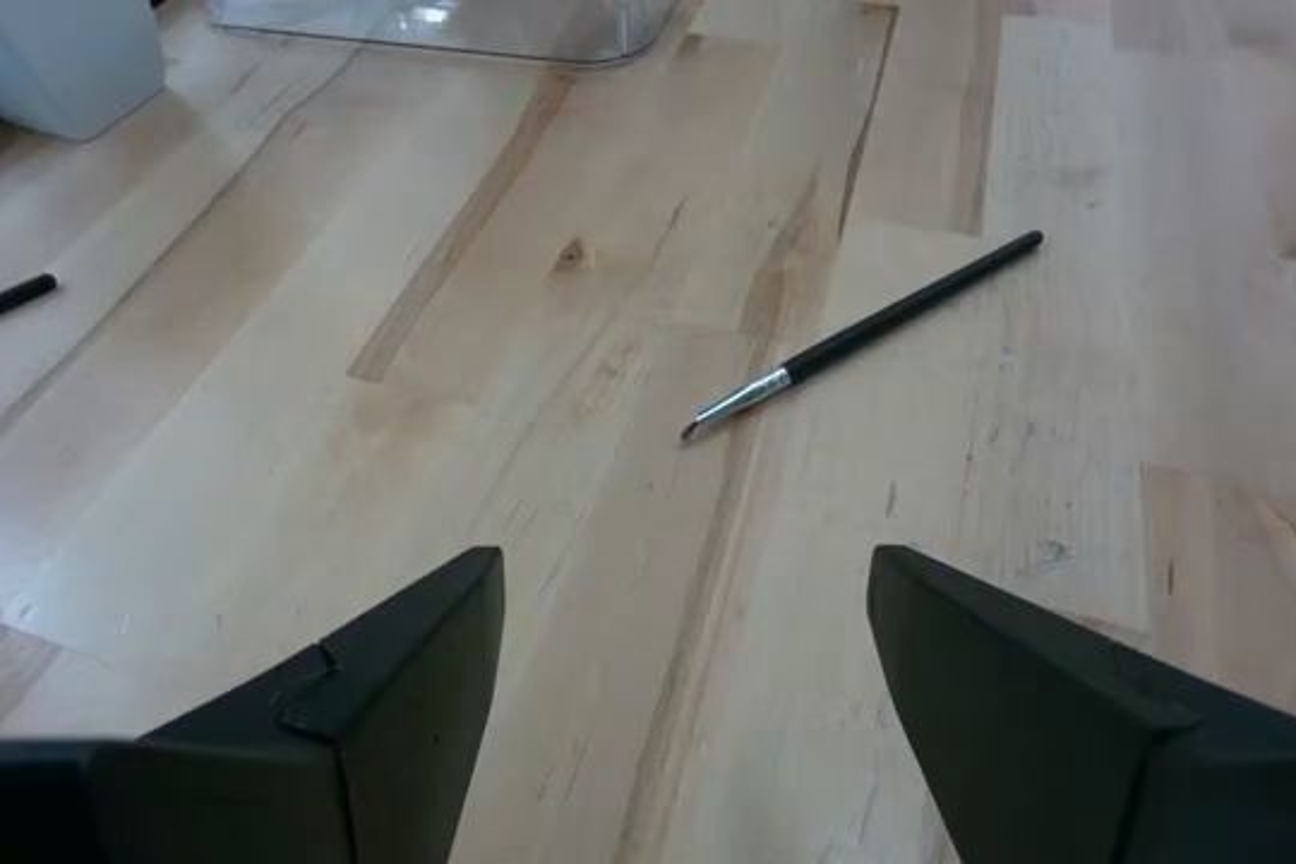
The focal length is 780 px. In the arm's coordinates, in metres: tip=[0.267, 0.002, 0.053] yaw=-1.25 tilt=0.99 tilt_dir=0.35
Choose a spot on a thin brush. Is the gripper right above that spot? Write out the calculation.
Thin brush: at (867, 337)
Where the gripper would land: (686, 720)
Error right in the picture: about 0.057 m
Error up in the picture: about 0.104 m
Picture right, in the arm's axes = (cos(yaw), sin(yaw)) = (cos(-1.25), sin(-1.25)) = (0.315, -0.949)
Picture up, in the arm's axes = (-sin(yaw), cos(yaw)) = (0.949, 0.315)
Move = error right * picture right + error up * picture up = 0.057 * (0.315, -0.949) + 0.104 * (0.949, 0.315) = (0.117, -0.021) m
New position = tip + move = (0.267, 0.002) + (0.117, -0.021) = (0.384, -0.019) m
Length of the move = sqrt(0.117^2 + (-0.021)^2) = 0.119 m
Lined up (within 0.02 m)? 0.119 >= 0.02, so no
